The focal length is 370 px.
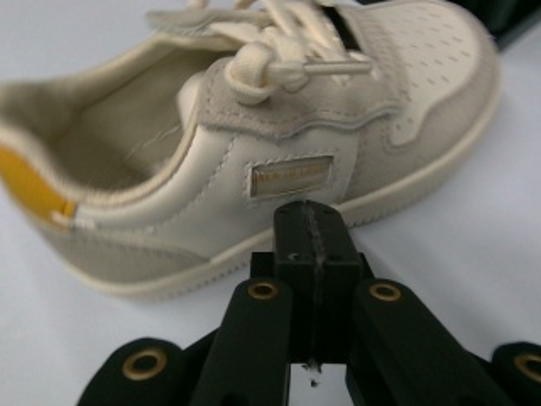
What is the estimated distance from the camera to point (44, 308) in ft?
0.445

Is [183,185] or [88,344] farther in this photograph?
[88,344]

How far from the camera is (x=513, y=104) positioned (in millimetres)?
148

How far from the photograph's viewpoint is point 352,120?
108 mm

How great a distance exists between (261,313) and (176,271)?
6.4cm

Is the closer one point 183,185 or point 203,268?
point 183,185

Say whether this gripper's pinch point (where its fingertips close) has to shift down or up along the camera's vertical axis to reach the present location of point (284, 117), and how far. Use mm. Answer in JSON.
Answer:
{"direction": "up", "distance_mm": 29}

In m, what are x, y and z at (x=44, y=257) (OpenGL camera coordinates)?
(-0.090, -0.022, -0.144)

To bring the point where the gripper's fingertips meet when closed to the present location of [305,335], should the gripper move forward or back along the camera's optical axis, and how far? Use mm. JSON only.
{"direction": "back", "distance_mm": 34}

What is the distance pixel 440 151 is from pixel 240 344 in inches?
4.14

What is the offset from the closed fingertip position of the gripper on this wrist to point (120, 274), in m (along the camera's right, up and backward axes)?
(-0.055, -0.017, -0.004)

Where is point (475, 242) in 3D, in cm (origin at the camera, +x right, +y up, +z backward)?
(7.2, -1.4, -12.9)

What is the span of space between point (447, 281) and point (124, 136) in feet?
0.407

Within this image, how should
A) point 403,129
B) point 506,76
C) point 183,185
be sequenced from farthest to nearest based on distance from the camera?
point 506,76 > point 403,129 > point 183,185

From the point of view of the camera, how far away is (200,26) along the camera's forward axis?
10.9 cm

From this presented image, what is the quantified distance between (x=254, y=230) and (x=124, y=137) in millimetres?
67

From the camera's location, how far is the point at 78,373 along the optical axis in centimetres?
12.5

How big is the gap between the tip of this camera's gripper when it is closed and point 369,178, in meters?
0.032

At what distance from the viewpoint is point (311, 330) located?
7.8cm

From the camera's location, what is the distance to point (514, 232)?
0.128m

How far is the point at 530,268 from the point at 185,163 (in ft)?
0.384

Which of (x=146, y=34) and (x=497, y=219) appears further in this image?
(x=146, y=34)

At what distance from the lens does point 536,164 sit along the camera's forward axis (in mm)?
137

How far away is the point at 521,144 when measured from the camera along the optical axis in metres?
0.141

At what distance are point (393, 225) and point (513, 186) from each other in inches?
1.82

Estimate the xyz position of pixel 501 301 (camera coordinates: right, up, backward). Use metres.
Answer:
(0.075, -0.032, -0.120)

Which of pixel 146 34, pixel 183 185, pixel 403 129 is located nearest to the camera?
pixel 183 185
